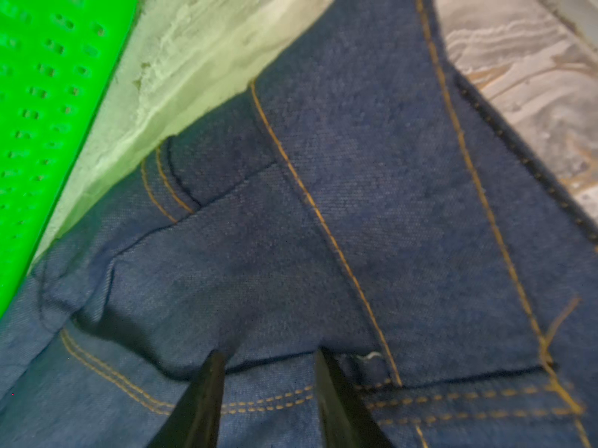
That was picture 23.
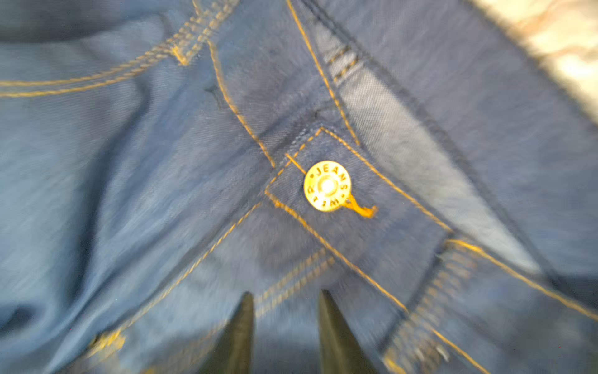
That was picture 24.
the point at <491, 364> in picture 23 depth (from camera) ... 8.3 cm
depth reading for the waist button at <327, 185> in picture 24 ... 10.4 cm
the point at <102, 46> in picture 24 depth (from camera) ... 12.4 cm
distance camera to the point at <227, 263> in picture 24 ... 12.5 cm
